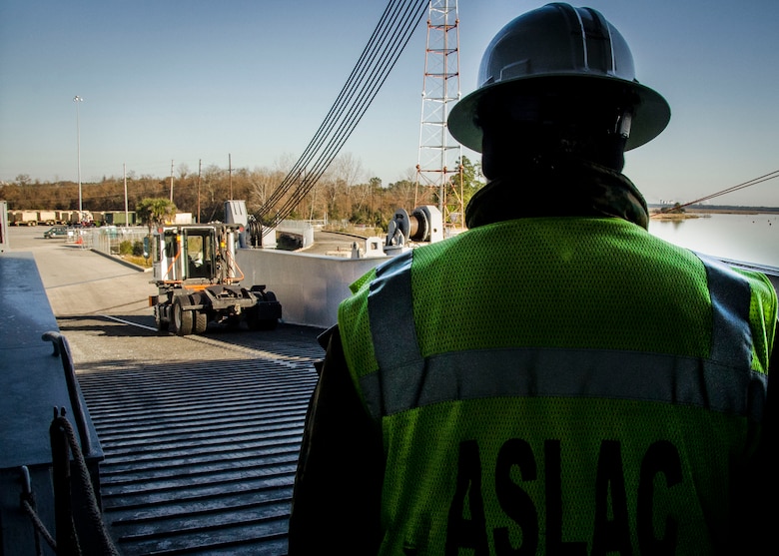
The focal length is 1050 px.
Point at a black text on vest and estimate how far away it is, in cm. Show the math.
Position in the image: (551, 502)
Edges: (449, 506), (679, 482)
Size in the image = sqrt((679 - 449)^2 + (506 - 482)^2) = 231 px
Real size: about 25.7 cm
Distance from the camera = focal length * real size / size in the image = 1050 * 25.7 / 231 = 116.8 cm
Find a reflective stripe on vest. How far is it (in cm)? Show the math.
Position in the image: (591, 365)
Edges: (376, 356), (765, 377)
Size in the image = sqrt((765 - 376)^2 + (377 - 356)^2) = 390 px
Real size: about 44.0 cm
Distance from the camera = focal length * real size / size in the image = 1050 * 44.0 / 390 = 118.5 cm
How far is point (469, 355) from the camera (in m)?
1.191
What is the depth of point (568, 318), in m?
1.188
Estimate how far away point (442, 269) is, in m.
1.228
